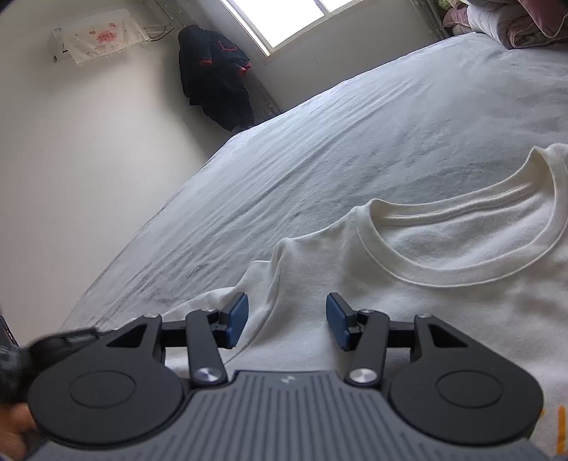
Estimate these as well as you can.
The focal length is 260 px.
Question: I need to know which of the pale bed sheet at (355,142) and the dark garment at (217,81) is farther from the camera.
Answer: dark garment

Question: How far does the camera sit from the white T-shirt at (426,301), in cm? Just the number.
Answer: 11.5

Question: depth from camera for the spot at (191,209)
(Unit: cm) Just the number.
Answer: 67.4

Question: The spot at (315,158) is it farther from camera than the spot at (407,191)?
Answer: Yes

